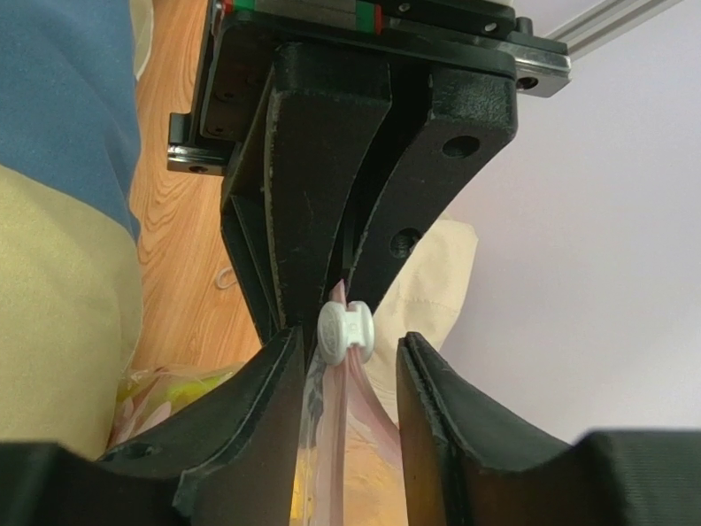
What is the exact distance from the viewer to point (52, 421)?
9.49 inches

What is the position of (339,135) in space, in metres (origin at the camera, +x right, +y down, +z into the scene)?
(-0.002, -0.025, 0.114)

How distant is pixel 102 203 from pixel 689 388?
418 mm

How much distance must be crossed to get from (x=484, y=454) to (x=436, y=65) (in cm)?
7.5

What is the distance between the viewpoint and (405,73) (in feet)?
0.379

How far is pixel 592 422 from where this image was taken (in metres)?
0.460

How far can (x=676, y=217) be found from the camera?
0.491 m

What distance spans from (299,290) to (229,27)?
2.64 inches

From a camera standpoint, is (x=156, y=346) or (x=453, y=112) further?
(x=156, y=346)

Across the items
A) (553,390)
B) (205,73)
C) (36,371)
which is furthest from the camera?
(553,390)

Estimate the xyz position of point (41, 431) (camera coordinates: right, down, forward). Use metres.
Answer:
(-0.130, 0.071, 0.235)

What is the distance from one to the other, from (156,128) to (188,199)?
6.7 cm

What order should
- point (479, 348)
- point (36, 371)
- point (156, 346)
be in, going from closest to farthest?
point (36, 371), point (156, 346), point (479, 348)

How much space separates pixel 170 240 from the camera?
1.543 feet

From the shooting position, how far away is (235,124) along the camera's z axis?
0.138 metres

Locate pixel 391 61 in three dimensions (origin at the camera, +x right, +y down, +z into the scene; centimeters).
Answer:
(0.8, -3.9, 11.2)

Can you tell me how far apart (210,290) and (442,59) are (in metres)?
0.399

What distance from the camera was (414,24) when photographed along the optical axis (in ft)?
0.378

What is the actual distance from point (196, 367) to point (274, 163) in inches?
14.28

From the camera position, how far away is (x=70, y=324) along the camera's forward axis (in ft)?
0.843

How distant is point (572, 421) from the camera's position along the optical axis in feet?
1.548

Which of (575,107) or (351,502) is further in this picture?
(575,107)

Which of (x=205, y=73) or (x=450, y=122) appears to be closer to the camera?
(x=450, y=122)
